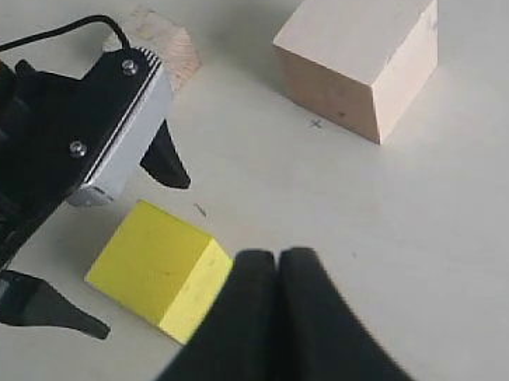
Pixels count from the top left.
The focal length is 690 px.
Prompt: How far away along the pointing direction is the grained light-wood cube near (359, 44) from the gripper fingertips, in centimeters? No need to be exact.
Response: 33 centimeters ahead.

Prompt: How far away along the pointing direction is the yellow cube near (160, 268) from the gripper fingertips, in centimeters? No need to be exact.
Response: 26 centimeters ahead.

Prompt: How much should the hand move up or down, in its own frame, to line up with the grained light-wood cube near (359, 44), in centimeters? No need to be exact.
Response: It's 4 centimeters down in the gripper's frame.

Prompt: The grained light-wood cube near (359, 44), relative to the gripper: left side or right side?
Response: Looks like right.

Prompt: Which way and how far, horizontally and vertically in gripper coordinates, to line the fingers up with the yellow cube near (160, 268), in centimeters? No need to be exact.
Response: Move 6 centimeters to the left and 16 centimeters down.

